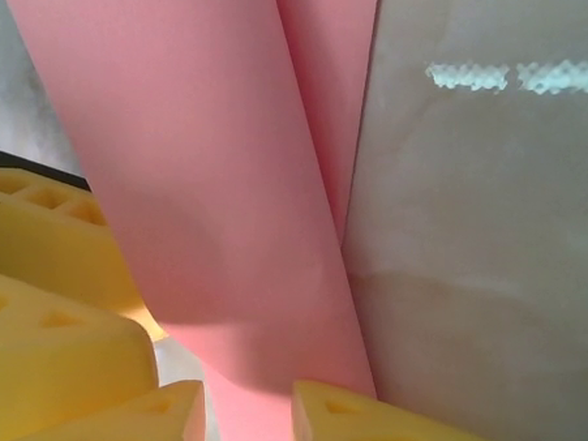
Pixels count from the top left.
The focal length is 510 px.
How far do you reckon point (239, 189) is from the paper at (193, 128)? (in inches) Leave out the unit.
0.5
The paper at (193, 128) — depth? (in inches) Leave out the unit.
3.2
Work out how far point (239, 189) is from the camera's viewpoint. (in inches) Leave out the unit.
3.3
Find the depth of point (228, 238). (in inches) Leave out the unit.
3.4
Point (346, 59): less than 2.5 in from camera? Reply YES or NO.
NO
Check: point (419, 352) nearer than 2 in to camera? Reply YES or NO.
NO
